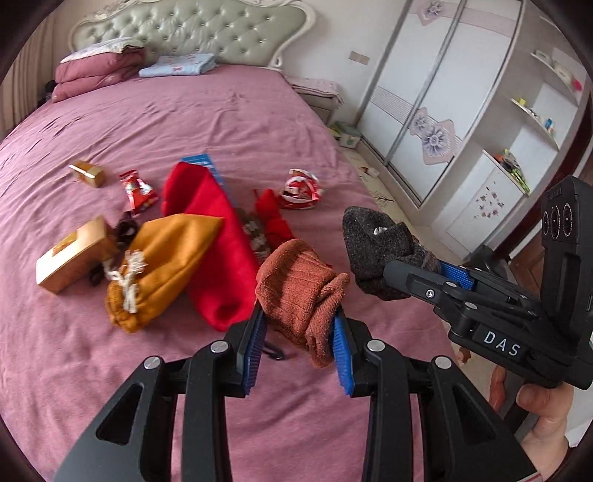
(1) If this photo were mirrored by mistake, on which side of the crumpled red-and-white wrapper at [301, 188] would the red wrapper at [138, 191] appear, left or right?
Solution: Right.
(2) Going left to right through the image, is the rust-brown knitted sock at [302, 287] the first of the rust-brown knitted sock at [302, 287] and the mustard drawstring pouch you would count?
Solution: No.
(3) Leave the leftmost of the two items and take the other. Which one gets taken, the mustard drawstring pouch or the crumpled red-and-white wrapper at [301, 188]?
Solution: The crumpled red-and-white wrapper.
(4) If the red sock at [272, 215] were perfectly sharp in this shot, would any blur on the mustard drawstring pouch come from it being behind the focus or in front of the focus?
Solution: In front of the focus.
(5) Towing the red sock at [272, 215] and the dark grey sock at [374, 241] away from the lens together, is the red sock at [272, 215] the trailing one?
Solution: No.
